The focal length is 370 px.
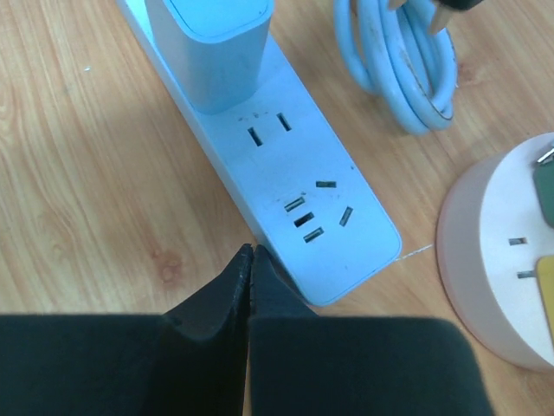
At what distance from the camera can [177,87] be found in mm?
135

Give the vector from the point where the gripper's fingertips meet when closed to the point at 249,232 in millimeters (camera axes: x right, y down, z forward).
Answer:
(-2, -8, 7)

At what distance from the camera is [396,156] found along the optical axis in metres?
0.176

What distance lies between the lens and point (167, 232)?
150 millimetres

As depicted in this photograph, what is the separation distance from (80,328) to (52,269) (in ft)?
0.414

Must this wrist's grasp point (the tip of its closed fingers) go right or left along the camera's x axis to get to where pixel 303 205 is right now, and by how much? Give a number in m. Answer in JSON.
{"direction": "right", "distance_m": 0.019}

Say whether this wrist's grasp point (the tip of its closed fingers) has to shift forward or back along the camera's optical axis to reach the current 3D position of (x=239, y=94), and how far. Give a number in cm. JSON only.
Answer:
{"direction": "back", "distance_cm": 1.9}

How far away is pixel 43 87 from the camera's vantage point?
15.4 cm

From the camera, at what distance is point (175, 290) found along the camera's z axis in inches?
5.75

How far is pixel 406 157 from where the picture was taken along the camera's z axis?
0.177m

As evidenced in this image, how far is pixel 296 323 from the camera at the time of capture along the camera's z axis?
0.114 ft

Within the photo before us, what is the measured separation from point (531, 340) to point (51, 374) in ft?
0.516

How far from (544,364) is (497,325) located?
0.066 ft

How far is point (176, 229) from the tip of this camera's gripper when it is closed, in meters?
0.033

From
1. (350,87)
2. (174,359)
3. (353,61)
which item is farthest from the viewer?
(350,87)

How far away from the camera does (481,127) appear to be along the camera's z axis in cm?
18.8

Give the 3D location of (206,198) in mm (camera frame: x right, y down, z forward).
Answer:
(-30, -4, 156)

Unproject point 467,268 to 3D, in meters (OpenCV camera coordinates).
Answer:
(0.075, 0.024, 0.148)

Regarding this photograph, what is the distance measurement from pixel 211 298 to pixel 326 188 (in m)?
0.065

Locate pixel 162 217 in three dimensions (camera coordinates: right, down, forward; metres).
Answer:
(-0.047, 0.004, 0.151)

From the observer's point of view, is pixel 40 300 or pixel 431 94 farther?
pixel 431 94

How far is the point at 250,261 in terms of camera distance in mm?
125

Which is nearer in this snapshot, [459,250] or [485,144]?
[459,250]

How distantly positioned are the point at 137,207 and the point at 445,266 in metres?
0.132

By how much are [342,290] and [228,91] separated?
0.079 m

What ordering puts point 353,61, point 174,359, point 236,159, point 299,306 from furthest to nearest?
point 353,61, point 236,159, point 299,306, point 174,359

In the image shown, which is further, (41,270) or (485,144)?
(485,144)
